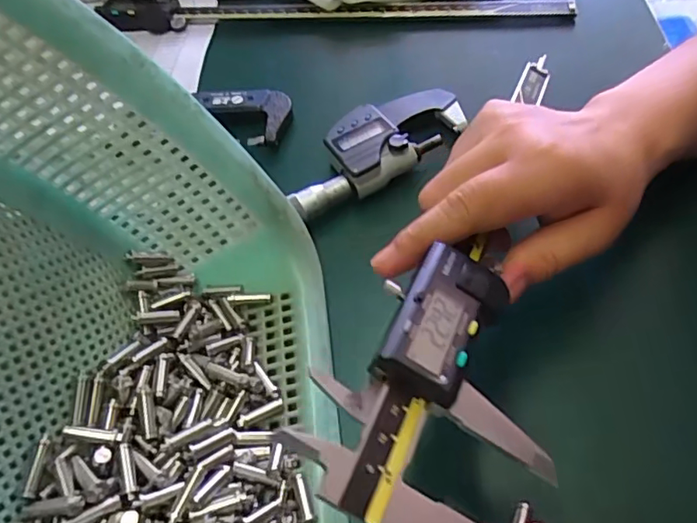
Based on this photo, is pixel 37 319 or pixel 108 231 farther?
pixel 108 231

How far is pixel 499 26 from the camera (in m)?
0.410

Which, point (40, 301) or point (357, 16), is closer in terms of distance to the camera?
point (40, 301)

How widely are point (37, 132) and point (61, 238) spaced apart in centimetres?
4.7

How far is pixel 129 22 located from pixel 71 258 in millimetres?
272

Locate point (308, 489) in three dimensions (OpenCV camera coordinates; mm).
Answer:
(-15, 93, 243)

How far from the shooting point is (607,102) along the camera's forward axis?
264mm

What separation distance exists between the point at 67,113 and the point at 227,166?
0.220ft

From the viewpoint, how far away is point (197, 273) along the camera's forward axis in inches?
11.67

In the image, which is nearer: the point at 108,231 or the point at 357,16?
the point at 108,231

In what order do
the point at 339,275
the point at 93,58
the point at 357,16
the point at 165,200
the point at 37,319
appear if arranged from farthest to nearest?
the point at 357,16 > the point at 339,275 > the point at 165,200 > the point at 37,319 > the point at 93,58

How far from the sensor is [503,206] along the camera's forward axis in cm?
21.3

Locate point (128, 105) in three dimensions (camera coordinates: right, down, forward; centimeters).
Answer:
(-8.6, -6.2, 22.5)

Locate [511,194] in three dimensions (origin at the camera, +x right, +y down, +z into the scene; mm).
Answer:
(63, -26, 211)

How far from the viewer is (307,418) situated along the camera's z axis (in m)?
0.259

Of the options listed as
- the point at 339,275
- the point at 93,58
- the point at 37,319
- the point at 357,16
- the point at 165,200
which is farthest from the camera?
the point at 357,16

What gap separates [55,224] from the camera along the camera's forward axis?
9.77 inches

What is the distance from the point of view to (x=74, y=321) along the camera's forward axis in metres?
0.241

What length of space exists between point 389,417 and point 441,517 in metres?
0.031

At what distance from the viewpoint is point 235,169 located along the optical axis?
26.4cm

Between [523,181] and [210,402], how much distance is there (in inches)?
6.46

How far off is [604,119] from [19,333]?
260 mm

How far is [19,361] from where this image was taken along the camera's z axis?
0.722 feet
